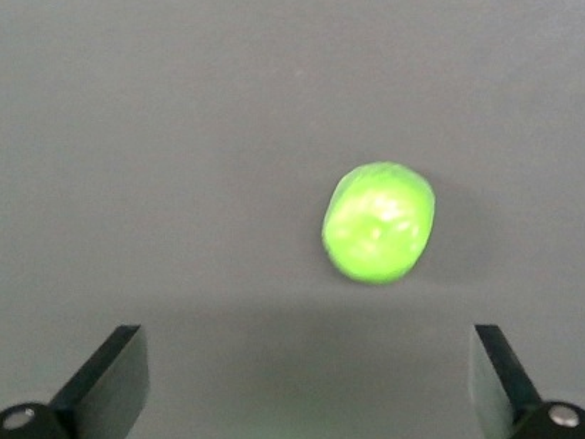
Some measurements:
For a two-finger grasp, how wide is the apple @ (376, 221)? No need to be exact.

6 cm.

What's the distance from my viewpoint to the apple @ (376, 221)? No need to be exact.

32 cm.

